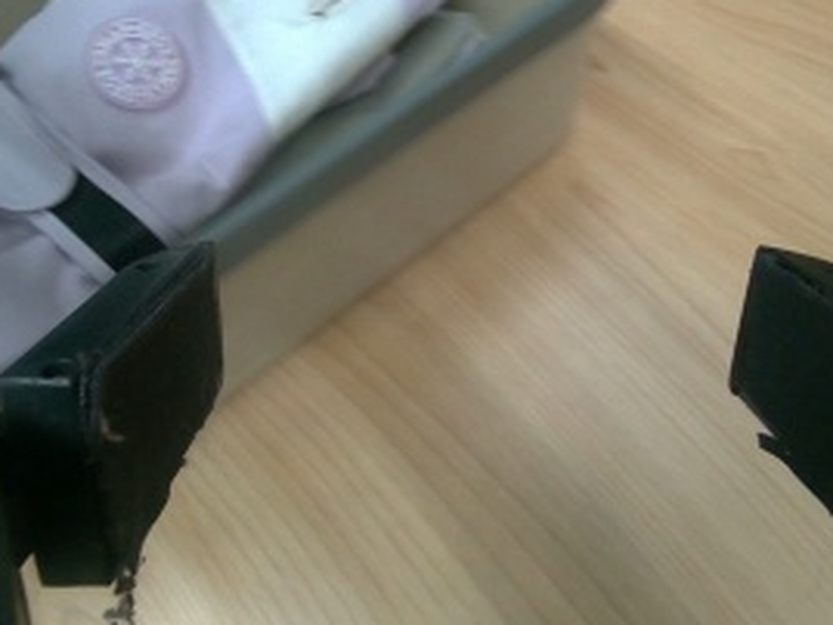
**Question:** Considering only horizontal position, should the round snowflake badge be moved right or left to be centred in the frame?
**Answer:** Right.

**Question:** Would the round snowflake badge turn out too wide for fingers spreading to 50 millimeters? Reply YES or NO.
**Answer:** NO.

